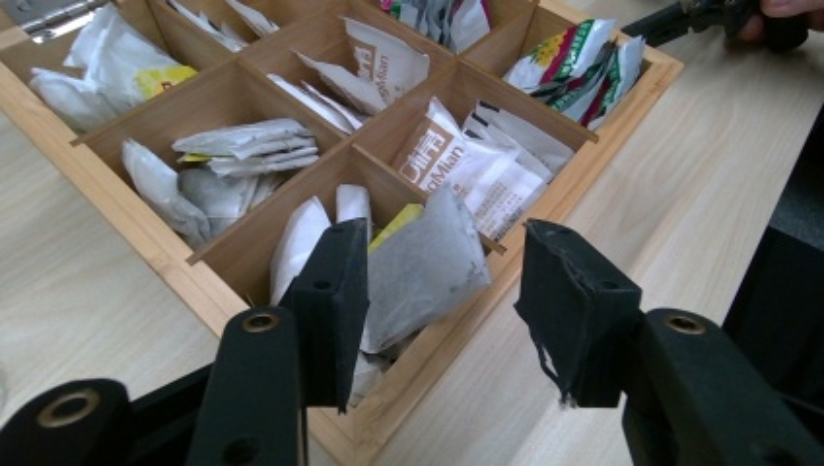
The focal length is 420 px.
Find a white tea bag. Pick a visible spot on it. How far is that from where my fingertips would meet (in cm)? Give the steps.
Where the fingertips would meet: at (448, 261), depth ≈ 11.4 cm
White tea bag: at (308, 226), depth ≈ 15.1 cm
Ahead = object depth − fingertip depth = 15.1 − 11.4 = 3.7 cm
Right of the fingertips ≈ -4.7 cm
Down from the fingertips ≈ -1.0 cm
Straight-line distance = √(ahead² + right² + down²) = √(3.7² + (-4.7)² + (-1.0)²) = 6.1 cm
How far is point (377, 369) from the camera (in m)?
0.14
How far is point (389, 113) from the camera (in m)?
0.17
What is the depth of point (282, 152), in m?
0.16
